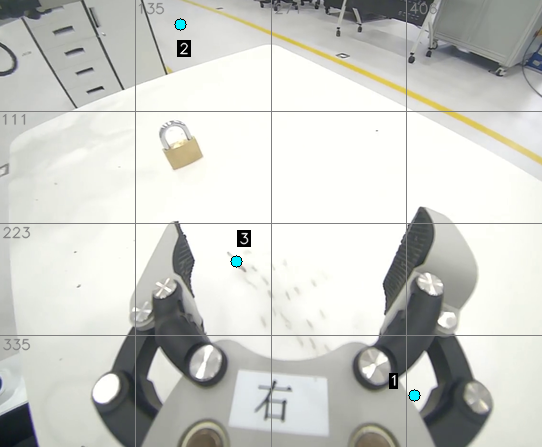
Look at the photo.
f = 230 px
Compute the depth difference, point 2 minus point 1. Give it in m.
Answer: 2.888 m.
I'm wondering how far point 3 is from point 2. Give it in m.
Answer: 4.257 m.
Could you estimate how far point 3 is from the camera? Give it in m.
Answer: 0.237 m.
